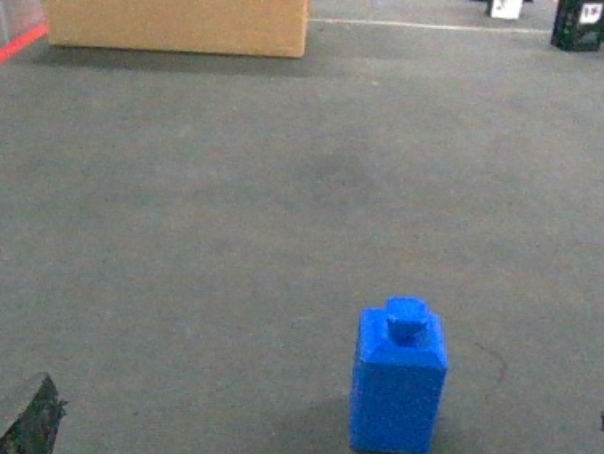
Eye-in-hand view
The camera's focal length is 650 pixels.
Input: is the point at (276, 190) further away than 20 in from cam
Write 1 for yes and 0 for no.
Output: 1
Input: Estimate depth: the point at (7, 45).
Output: 118.2 cm
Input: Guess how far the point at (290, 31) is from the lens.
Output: 112.1 cm
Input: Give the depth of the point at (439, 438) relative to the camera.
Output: 37.5 cm
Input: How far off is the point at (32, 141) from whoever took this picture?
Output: 76.1 cm
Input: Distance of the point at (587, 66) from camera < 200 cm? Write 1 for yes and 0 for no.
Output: 1
